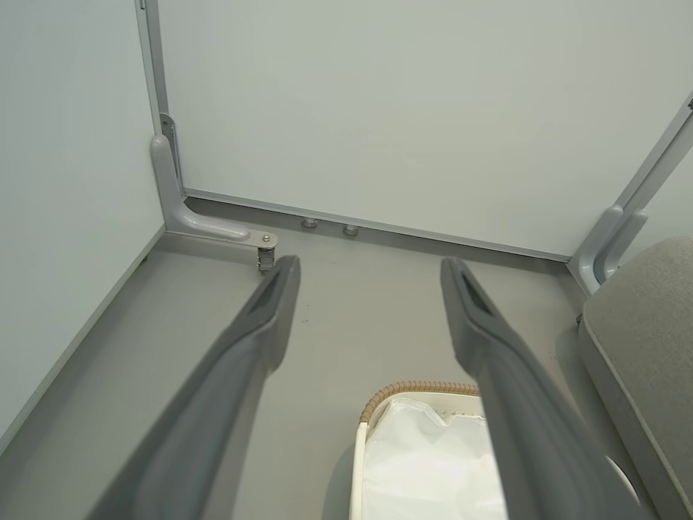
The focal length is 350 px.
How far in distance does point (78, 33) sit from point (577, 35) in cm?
73.7

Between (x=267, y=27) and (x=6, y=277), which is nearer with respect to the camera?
(x=6, y=277)

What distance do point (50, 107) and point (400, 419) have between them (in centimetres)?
53.8

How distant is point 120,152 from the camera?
521 mm

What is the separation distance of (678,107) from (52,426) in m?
1.18

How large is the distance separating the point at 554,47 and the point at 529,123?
132 mm

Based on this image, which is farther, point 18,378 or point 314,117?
point 314,117

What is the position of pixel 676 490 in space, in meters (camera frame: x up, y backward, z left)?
(-0.301, -0.398, -0.433)

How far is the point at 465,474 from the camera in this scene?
1.442 ft

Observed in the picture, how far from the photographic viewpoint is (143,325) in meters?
0.61

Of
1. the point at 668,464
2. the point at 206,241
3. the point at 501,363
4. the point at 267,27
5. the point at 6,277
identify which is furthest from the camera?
the point at 206,241

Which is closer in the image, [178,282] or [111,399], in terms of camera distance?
[111,399]

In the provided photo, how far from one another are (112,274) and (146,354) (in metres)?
0.14

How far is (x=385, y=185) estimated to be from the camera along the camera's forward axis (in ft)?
2.54

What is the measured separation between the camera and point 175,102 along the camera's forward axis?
698 millimetres

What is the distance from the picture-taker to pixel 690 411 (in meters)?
0.40

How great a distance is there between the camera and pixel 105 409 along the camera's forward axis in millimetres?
494

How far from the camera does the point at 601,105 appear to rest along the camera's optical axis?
640 mm

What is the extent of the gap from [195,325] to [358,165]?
1.489ft

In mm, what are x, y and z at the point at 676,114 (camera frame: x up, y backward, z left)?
(287, -635, -644)

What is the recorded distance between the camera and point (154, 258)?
745 millimetres

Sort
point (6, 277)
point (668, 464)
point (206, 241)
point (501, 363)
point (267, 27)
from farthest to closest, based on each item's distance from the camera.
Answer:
point (206, 241) → point (267, 27) → point (668, 464) → point (6, 277) → point (501, 363)

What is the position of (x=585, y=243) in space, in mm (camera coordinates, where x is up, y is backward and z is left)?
(41, -818, -586)
